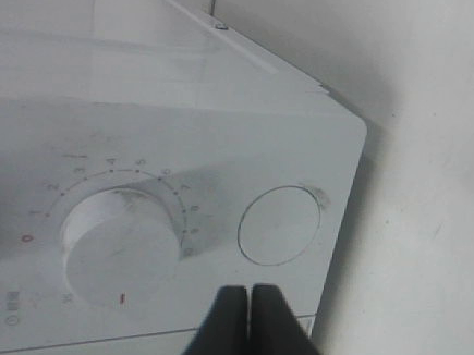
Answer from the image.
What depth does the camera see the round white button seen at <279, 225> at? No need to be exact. 21 cm
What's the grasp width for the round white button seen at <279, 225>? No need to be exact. 3 cm
